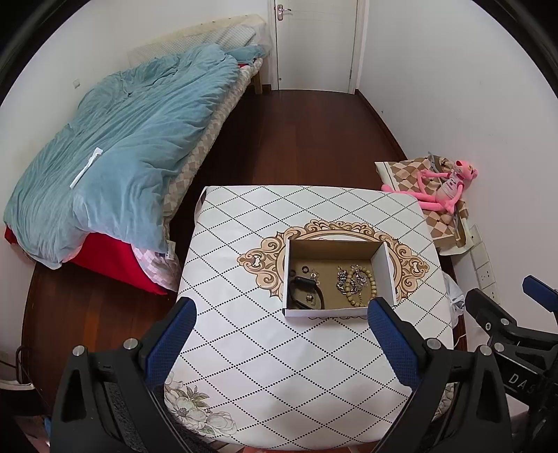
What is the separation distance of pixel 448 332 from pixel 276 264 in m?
0.400

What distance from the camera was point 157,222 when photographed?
42.1 centimetres

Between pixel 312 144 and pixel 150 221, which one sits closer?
pixel 150 221

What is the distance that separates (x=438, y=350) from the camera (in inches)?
2.33

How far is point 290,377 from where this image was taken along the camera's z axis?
0.983 feet

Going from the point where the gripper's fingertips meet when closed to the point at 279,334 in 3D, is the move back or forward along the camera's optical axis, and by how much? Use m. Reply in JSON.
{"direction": "forward", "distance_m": 0.211}

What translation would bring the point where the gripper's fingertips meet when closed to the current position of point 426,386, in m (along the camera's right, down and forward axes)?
(0.048, 0.014, -0.087)

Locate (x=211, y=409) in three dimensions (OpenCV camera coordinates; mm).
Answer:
(-118, 297, 264)

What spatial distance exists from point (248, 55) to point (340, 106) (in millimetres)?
990

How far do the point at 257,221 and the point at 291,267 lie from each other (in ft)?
0.436

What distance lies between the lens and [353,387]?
0.282 meters

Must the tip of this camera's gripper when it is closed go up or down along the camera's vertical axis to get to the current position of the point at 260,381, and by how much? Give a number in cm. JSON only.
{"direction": "down", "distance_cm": 20.7}

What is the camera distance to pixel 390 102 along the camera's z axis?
124.0 cm

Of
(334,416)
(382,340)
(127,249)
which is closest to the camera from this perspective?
(382,340)

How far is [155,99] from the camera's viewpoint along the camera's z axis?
71.1 centimetres

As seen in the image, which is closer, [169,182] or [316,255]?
[316,255]

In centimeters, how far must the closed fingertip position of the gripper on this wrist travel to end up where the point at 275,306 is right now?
25.5

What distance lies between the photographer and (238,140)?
1.401 metres

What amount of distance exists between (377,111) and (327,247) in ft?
5.830

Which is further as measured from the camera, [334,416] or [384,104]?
[384,104]

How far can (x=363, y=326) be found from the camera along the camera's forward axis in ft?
1.118

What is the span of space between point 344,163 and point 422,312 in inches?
43.27

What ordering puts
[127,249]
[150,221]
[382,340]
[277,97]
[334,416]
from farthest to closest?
[277,97] > [127,249] > [150,221] > [334,416] > [382,340]

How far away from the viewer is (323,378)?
29.6 cm

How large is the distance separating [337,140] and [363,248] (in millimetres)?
1263

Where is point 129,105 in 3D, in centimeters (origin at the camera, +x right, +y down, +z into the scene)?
(-84.3, -73.4, 80.4)

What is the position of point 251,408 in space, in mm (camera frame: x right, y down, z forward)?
(-48, 285, 269)
